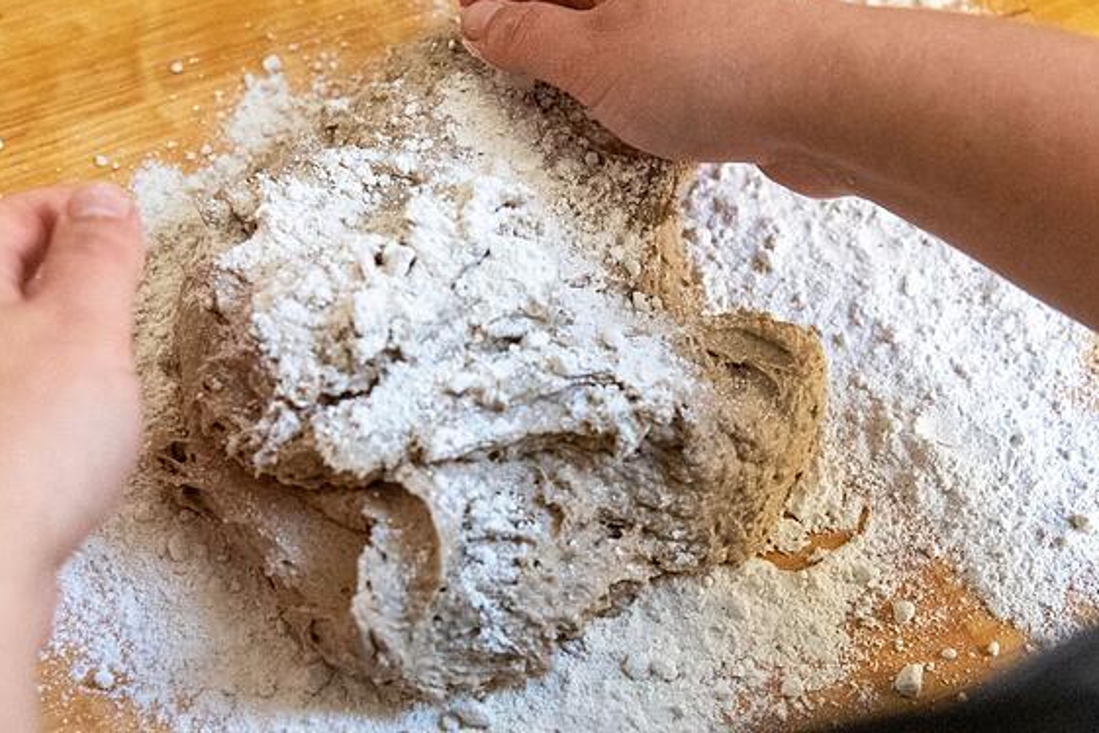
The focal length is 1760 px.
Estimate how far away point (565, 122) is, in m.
0.616
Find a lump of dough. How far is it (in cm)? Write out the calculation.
Location: (469, 381)
Endpoints: (222, 193), (716, 563)
Apparent size = sqrt((716 - 222)**2 + (563 - 193)**2) = 617 px
Physical size ~ 20.0 cm
Distance = focal length * physical size / apparent size = 1760 * 20.0 / 617 = 57.1 cm
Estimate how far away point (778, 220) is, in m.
0.650
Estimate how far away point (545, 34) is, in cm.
60.1
